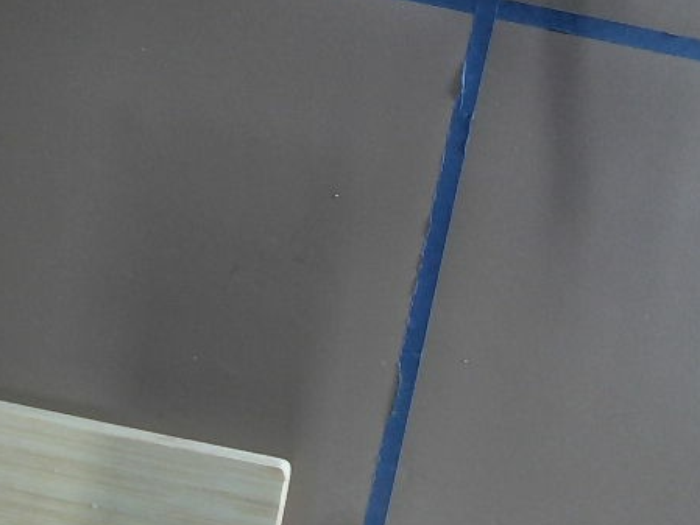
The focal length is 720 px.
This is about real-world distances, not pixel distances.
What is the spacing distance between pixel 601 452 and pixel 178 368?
0.690ft

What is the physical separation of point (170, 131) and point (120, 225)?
5.2 centimetres

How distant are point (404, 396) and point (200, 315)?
0.353 ft

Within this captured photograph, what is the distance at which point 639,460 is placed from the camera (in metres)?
0.340

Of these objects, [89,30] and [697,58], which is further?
[89,30]

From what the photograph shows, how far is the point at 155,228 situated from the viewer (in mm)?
361

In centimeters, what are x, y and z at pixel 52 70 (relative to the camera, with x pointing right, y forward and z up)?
(-14.6, 36.7, 9.4)

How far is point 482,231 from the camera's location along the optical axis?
348 millimetres

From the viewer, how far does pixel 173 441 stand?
351 millimetres

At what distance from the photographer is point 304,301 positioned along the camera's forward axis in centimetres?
35.4

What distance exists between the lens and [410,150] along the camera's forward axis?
1.155 ft

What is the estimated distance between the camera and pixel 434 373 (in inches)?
13.72

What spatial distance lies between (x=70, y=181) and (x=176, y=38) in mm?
88

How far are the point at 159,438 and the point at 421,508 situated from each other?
0.431ft

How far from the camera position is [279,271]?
1.167 ft

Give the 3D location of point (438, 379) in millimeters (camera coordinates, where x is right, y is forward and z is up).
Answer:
(43, 348, -57)

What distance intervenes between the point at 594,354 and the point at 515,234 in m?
0.070

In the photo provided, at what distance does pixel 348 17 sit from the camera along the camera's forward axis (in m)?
0.356

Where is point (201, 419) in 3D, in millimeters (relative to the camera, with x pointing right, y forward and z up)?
(-72, 356, -77)
